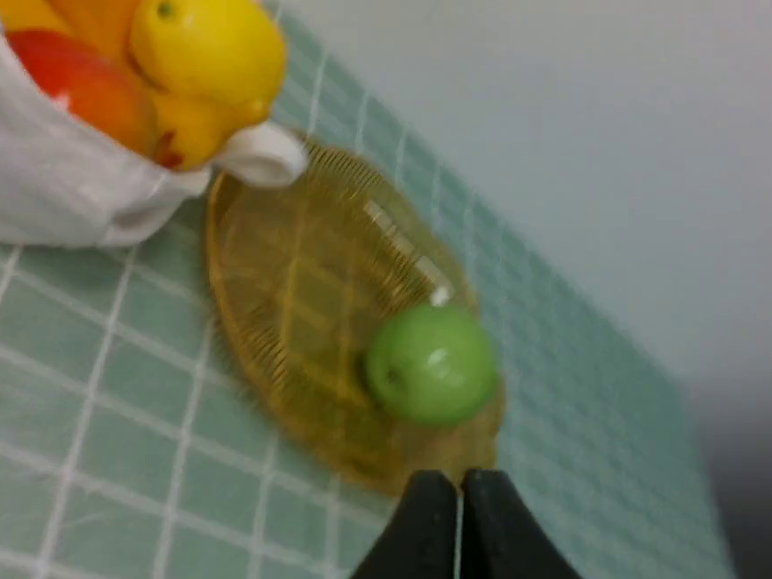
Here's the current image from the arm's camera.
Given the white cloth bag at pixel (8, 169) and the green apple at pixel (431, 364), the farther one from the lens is the green apple.
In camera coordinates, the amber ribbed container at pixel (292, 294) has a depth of 41 cm.
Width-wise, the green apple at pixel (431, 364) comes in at 7 cm.
